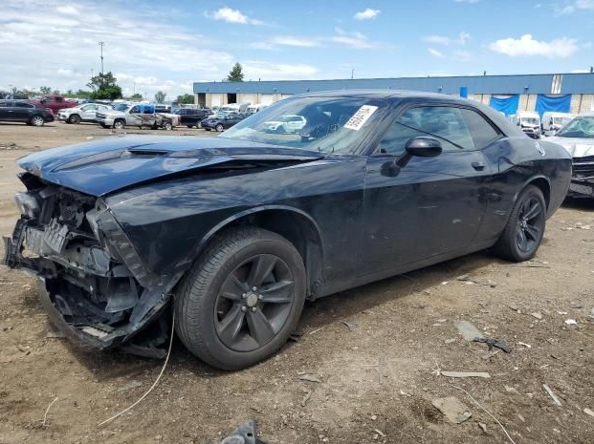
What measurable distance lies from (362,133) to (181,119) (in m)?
35.2

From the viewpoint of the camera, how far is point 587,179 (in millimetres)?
8306

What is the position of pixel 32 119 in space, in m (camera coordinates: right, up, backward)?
(-14.83, 5.73, -28.46)

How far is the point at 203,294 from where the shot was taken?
2674 millimetres

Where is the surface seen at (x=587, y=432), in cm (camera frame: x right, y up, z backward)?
(145, -105, -255)

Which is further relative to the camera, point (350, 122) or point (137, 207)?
point (350, 122)

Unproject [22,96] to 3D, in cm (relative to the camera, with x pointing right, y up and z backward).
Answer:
(-2711, 1237, -5022)

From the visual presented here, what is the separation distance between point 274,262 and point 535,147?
11.2 ft

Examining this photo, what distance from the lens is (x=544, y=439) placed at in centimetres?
248

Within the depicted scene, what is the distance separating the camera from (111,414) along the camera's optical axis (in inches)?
99.8

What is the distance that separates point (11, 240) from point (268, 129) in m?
1.96

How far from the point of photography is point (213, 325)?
9.06 ft

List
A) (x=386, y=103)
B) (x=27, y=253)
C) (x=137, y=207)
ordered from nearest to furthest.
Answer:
(x=137, y=207) < (x=386, y=103) < (x=27, y=253)

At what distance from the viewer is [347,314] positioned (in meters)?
3.82

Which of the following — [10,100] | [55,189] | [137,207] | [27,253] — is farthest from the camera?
[10,100]

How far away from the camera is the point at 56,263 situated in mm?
3127

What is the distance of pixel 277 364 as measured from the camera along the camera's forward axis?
10.1 feet

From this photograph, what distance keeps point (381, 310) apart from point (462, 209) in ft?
3.51

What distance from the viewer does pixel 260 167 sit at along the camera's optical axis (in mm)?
3006

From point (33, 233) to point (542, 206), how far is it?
4637mm

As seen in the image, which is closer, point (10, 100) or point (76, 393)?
point (76, 393)

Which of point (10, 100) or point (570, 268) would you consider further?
point (10, 100)

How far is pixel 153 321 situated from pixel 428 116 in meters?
2.65
